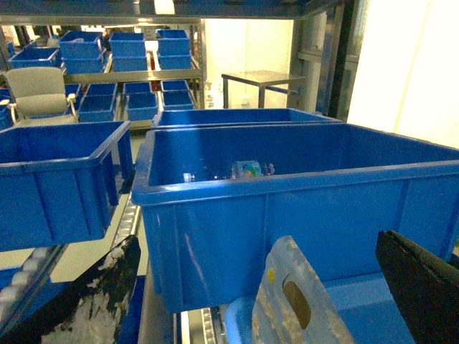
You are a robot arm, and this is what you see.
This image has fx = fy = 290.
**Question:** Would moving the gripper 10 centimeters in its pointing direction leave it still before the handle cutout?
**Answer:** no

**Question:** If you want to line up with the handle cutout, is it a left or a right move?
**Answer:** right

